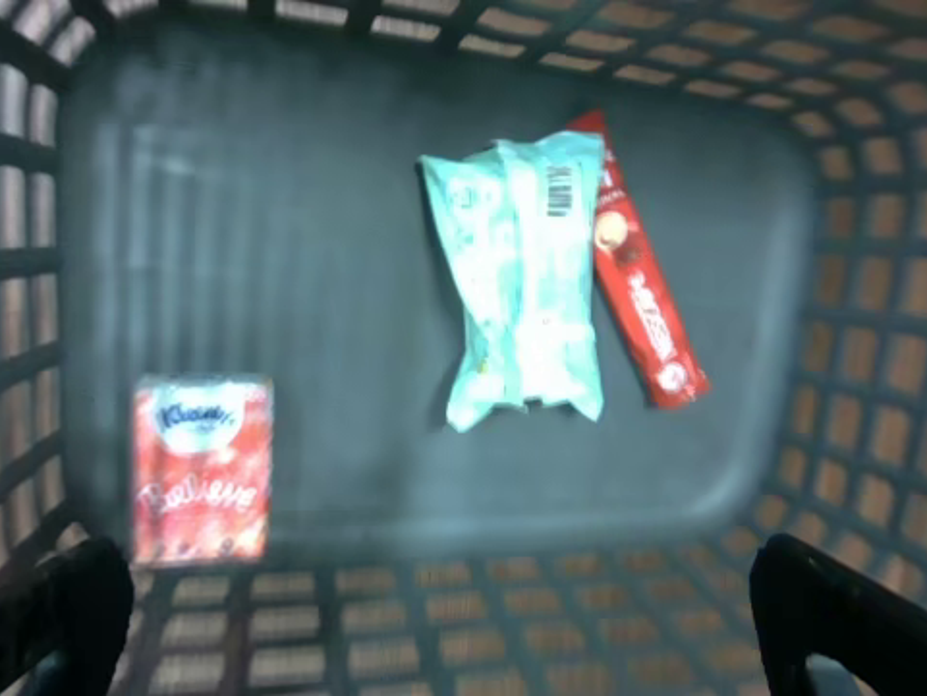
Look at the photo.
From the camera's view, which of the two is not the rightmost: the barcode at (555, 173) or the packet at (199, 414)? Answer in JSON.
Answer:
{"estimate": "the packet"}
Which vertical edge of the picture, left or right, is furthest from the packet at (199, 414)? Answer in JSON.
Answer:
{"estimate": "right"}
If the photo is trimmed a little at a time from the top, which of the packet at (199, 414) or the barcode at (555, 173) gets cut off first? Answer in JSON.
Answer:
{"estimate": "the barcode"}
